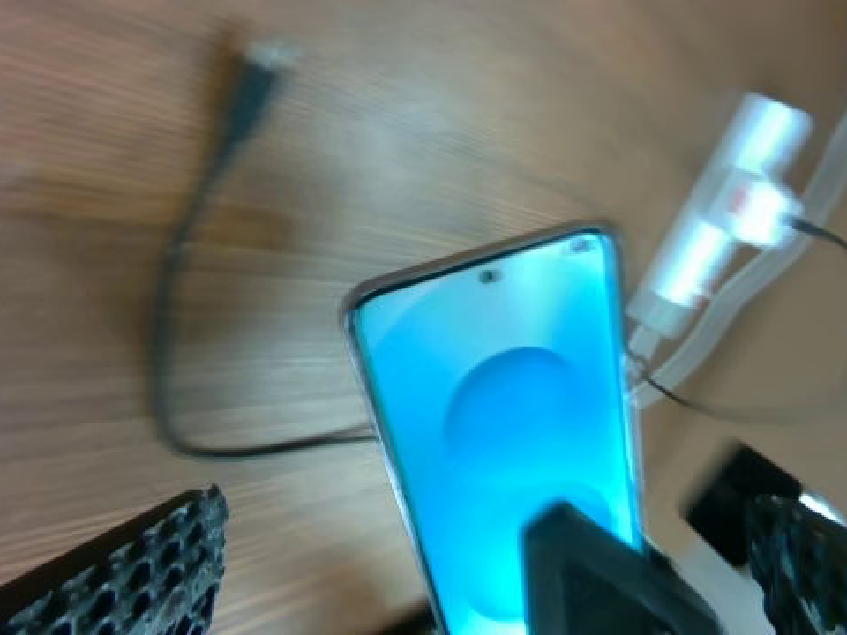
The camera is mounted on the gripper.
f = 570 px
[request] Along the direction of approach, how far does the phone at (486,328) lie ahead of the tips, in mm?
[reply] 58
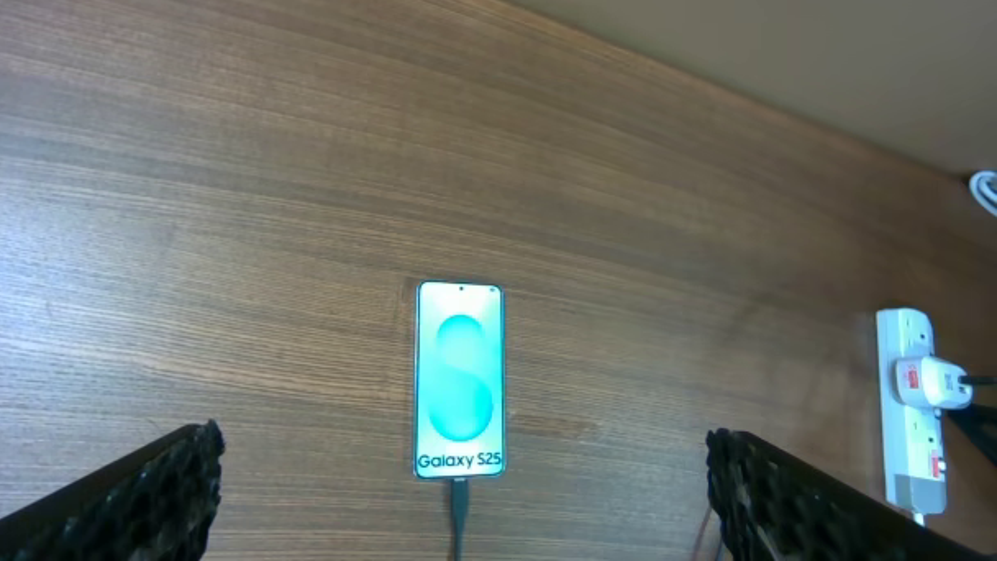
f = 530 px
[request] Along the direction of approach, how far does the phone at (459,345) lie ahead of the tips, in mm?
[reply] 271
